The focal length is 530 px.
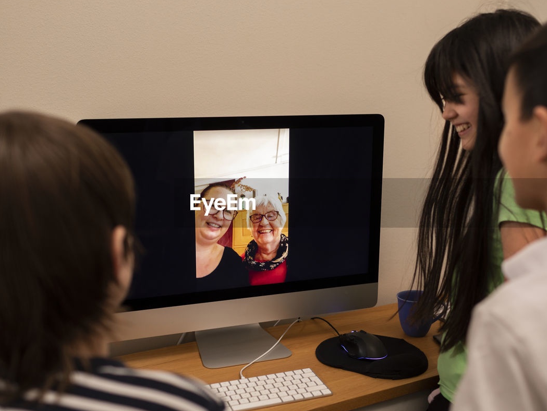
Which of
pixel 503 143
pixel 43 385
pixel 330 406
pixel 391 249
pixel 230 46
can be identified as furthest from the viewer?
pixel 391 249

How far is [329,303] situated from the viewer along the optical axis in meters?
1.48

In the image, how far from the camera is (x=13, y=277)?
1.76 feet

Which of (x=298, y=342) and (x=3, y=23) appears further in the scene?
(x=298, y=342)

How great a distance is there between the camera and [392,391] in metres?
1.24

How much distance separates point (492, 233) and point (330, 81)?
2.34 feet

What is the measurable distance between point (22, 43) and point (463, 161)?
3.58ft

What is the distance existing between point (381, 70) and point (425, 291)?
2.38 feet

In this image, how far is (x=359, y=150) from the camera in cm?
143

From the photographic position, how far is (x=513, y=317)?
0.54 metres

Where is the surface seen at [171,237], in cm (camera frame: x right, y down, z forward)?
(-24, 8, 127)

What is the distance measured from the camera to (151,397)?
1.84 feet

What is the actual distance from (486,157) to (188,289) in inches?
29.6

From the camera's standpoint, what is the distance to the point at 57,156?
21.5 inches

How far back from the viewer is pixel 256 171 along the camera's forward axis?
132 cm

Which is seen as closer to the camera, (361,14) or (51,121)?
(51,121)

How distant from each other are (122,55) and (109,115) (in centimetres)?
15

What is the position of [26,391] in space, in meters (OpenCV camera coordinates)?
(-0.25, 0.19, 0.54)

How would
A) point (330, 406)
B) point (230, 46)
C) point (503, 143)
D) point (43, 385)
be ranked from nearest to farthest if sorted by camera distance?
1. point (43, 385)
2. point (503, 143)
3. point (330, 406)
4. point (230, 46)

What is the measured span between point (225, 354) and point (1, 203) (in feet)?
3.05

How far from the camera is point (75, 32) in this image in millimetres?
1291

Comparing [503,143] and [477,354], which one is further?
[503,143]

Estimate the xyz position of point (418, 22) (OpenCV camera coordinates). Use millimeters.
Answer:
(471, -594, 1728)
